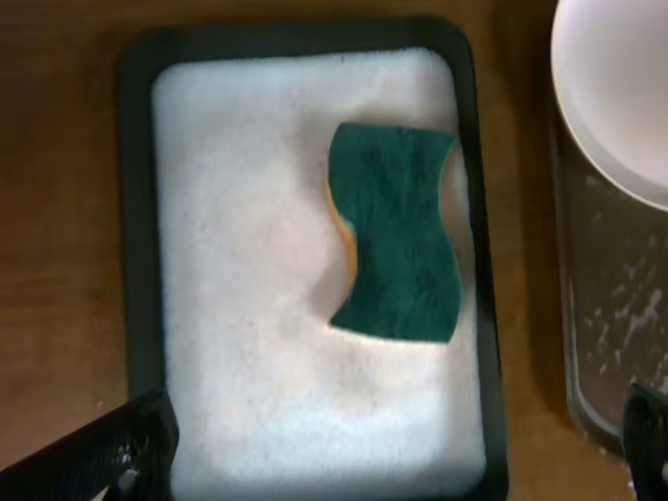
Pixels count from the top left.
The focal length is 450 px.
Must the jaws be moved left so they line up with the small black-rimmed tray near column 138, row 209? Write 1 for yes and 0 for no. 1
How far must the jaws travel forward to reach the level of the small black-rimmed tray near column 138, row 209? about 16.8 cm
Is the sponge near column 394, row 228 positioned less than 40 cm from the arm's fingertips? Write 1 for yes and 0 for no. 1
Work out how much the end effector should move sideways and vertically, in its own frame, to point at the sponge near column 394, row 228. left by 0.3 cm / down by 2.4 cm
